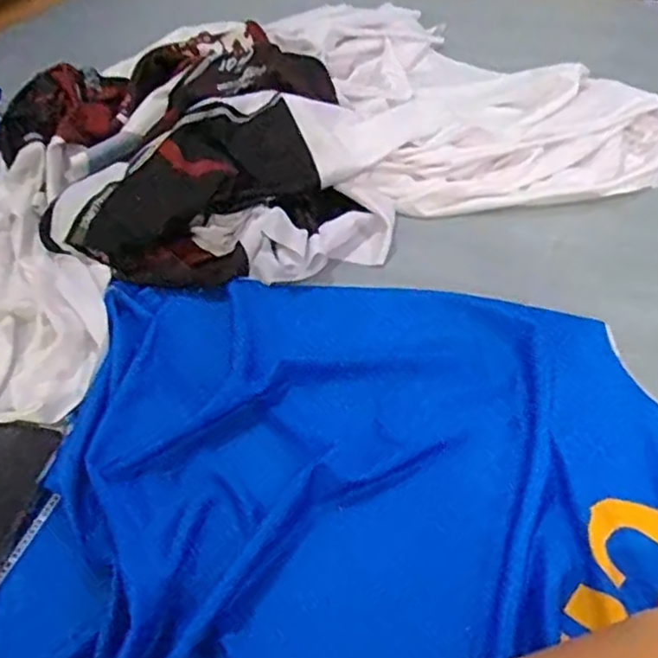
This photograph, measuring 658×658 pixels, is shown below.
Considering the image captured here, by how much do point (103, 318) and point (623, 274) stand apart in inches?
16.61

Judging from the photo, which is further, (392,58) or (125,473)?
(392,58)

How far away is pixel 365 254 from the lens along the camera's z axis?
0.598 m

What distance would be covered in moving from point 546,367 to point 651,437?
7.8cm

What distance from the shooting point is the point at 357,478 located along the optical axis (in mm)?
422

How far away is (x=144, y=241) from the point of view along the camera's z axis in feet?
1.971

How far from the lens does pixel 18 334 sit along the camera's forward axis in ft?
1.783

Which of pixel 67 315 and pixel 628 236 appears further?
pixel 628 236

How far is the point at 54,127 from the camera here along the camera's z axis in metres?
0.629

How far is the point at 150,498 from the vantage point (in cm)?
41.4

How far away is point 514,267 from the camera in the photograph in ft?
1.872

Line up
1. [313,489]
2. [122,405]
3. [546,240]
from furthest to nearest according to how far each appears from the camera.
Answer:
[546,240] > [122,405] > [313,489]

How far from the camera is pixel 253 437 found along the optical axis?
451mm

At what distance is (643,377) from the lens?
0.472m

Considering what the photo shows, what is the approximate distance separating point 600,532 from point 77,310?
40.7 centimetres

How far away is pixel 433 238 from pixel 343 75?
0.323 metres

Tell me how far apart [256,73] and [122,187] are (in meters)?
0.198

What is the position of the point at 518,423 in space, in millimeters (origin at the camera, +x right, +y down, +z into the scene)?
(123, 61, 445)

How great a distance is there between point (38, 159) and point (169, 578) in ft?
1.444

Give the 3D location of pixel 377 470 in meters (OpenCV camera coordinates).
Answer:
(0.030, 0.090, 0.427)

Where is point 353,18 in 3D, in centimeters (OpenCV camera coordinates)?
(3.2, -41.1, 88.4)

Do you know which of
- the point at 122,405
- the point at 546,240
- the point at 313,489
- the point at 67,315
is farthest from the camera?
the point at 546,240

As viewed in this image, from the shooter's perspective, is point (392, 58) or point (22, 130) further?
point (392, 58)
